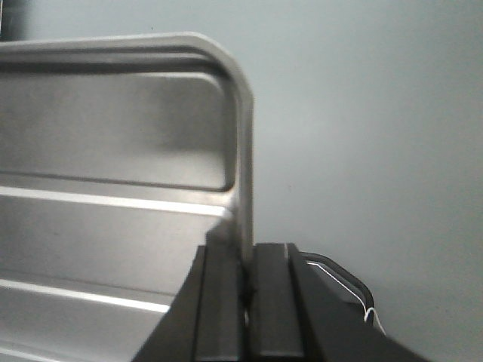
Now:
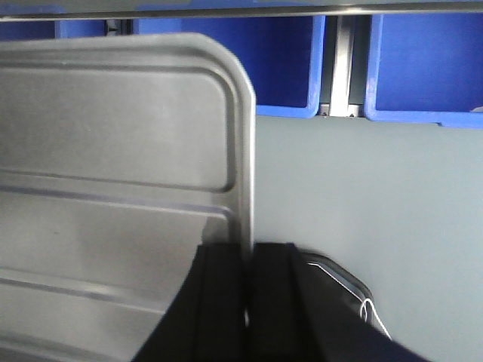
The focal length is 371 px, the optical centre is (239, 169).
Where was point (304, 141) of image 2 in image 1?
[305, 141]
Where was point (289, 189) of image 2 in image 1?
[290, 189]
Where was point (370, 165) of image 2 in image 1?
[371, 165]
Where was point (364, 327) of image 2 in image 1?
on the gripper
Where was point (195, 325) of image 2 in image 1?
on the gripper
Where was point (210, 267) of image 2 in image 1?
on the gripper
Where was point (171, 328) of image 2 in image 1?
on the gripper
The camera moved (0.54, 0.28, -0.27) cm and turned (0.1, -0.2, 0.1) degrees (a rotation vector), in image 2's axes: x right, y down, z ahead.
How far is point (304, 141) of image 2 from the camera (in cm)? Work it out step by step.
In image 1: (305, 141)
Lens distortion: small
Without the rotation = (305, 141) rotated by (-0.1, 0.2, -0.1) degrees = (306, 142)
Parallax in x = 306 - 304 = 2 px, too small to triangulate
Depth ≈ 96.4 cm
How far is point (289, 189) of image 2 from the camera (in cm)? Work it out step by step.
In image 1: (290, 189)
Lens distortion: small
Without the rotation = (290, 189) rotated by (-0.1, 0.2, -0.1) degrees = (291, 190)
Parallax in x = 291 - 289 = 2 px, too small to triangulate
Depth ≈ 98.0 cm
